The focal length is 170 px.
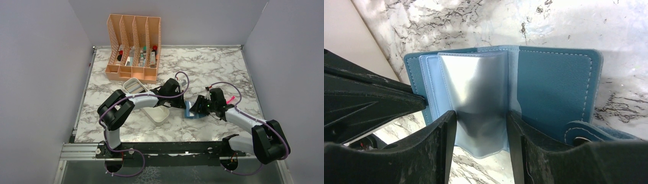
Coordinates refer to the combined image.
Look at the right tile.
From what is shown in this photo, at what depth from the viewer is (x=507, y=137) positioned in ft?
0.48

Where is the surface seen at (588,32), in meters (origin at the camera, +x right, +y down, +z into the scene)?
(0.063, -0.038, 0.102)

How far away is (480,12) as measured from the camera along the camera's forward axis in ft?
0.46

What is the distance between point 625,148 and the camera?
0.03 metres

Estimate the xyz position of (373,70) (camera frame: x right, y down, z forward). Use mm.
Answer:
(-158, -31, 228)

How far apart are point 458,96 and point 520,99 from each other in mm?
48

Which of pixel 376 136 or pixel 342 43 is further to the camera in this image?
pixel 376 136

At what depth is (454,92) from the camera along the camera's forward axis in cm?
13.3

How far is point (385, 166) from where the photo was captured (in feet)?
0.16

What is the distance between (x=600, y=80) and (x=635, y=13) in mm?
39

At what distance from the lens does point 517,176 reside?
9.7cm

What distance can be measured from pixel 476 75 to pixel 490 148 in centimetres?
7.1

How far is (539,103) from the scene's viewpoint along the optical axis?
4.45 inches

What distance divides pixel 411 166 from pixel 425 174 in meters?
0.02

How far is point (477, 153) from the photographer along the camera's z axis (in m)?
0.15

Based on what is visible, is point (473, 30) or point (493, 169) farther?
point (493, 169)

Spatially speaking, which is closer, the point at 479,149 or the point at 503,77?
the point at 503,77
